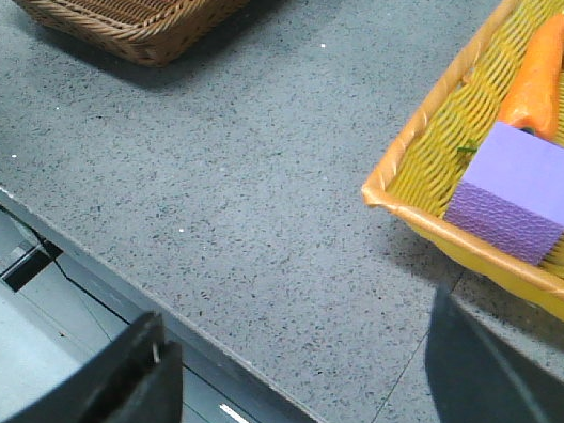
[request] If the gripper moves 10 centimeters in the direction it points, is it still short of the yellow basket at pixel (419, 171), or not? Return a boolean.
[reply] true
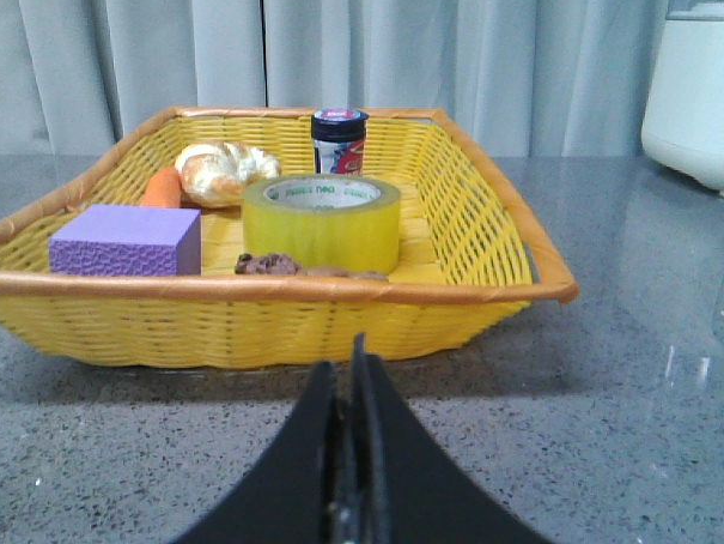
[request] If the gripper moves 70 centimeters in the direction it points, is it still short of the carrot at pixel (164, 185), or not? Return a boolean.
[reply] false
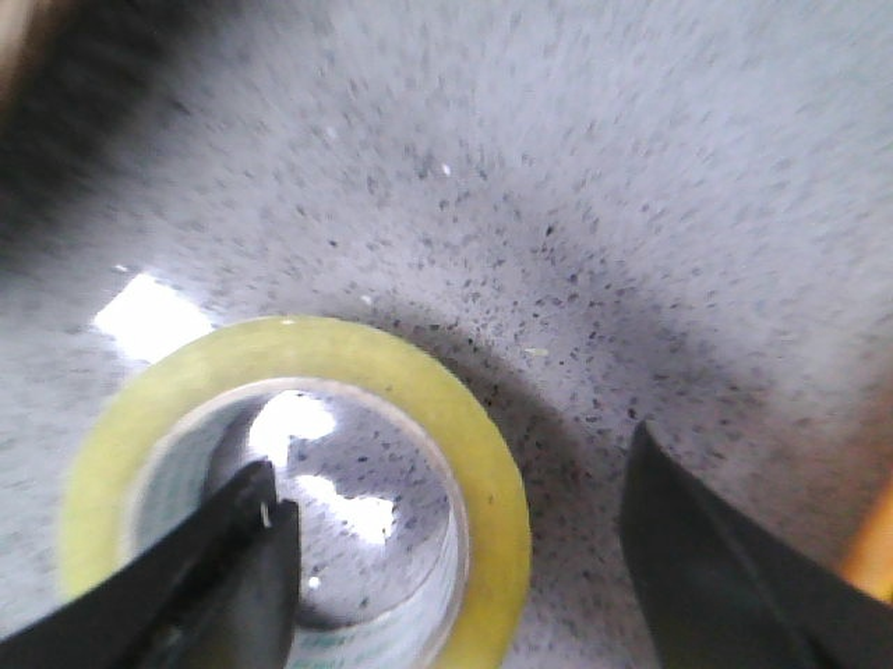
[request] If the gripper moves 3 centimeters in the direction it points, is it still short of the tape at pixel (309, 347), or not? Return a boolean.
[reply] true
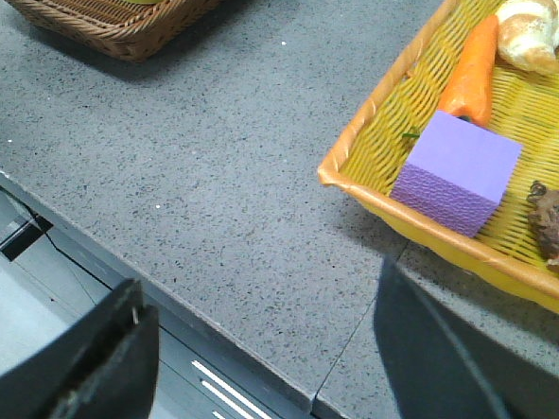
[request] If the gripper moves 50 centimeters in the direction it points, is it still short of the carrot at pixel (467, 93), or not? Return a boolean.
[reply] false
